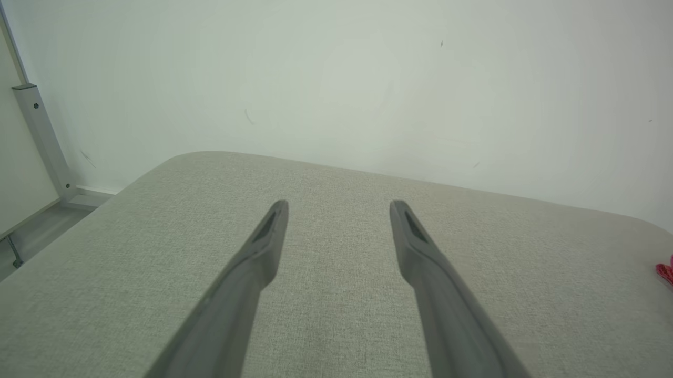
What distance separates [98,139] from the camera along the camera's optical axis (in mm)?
633

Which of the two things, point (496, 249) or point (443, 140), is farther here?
point (443, 140)

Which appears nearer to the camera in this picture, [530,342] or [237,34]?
[530,342]

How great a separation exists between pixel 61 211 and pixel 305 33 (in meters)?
0.717

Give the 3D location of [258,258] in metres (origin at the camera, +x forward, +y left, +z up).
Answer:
(0.080, 0.024, -0.024)

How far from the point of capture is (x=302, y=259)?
0.257 m

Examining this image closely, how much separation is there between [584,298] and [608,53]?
1.794 ft

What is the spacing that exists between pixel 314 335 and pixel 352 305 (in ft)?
0.136

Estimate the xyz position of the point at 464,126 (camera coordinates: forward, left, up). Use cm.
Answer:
(58.0, -29.5, 12.9)

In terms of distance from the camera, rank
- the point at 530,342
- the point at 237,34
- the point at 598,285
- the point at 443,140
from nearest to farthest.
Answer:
the point at 530,342 → the point at 598,285 → the point at 237,34 → the point at 443,140

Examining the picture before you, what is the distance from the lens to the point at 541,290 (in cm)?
26.4

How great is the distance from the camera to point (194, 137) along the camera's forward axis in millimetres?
619

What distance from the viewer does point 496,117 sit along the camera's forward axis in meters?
0.569

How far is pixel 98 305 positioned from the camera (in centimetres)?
19.4

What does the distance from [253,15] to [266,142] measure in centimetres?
26.3

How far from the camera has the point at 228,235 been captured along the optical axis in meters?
0.274

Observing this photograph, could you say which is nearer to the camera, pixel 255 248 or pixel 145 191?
pixel 255 248

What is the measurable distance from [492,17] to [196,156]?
616mm

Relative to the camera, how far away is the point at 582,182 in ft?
2.070

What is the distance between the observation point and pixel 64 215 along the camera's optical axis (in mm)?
593

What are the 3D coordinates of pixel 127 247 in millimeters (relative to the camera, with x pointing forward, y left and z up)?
(248, 207, -65)

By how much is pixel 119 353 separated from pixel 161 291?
0.051m

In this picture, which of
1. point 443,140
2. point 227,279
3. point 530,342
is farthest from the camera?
point 443,140
